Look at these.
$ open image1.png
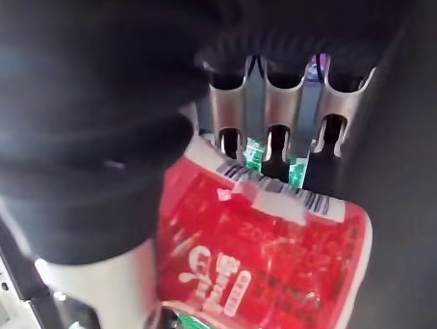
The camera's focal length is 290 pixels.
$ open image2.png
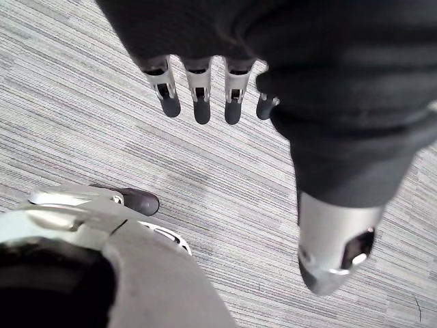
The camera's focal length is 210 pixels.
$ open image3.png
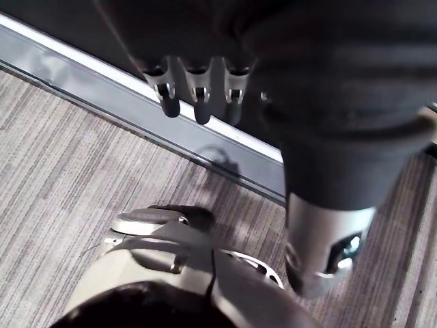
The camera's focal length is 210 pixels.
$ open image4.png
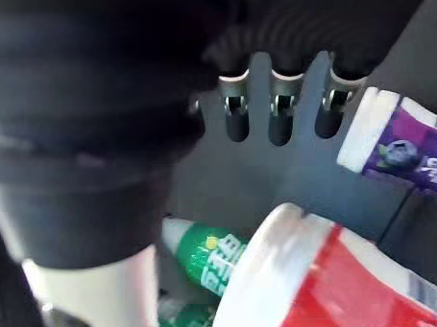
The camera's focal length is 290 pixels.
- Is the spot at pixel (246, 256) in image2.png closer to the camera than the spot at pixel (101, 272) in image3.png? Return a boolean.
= false
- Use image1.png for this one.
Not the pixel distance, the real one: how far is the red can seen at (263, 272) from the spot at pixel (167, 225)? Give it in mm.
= 33
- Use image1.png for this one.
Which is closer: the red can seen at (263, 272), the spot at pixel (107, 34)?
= spot at pixel (107, 34)
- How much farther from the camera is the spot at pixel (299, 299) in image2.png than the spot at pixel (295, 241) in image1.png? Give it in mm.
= 530
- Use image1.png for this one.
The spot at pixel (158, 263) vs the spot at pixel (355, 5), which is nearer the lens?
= spot at pixel (355, 5)
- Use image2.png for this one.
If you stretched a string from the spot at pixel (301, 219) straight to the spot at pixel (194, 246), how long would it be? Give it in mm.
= 522
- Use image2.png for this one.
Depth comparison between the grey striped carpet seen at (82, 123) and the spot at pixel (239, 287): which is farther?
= spot at pixel (239, 287)
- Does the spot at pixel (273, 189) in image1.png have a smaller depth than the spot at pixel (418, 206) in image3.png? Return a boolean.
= true
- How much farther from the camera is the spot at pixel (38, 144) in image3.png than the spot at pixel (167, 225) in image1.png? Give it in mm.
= 439
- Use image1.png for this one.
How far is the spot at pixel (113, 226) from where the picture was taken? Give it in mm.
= 63
